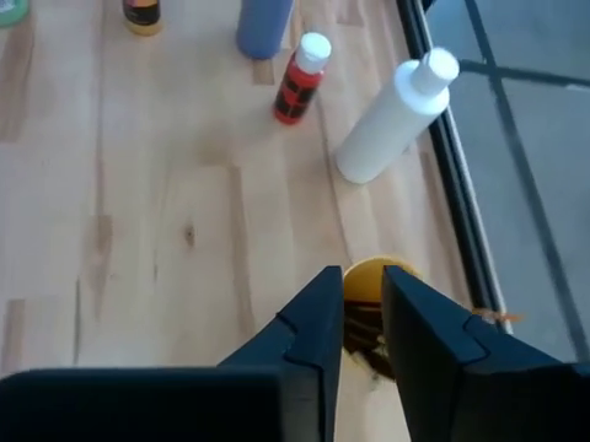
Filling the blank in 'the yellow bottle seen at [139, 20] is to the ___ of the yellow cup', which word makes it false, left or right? right
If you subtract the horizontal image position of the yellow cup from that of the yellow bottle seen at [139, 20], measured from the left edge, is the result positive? no
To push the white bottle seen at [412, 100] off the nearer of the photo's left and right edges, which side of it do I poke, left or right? left
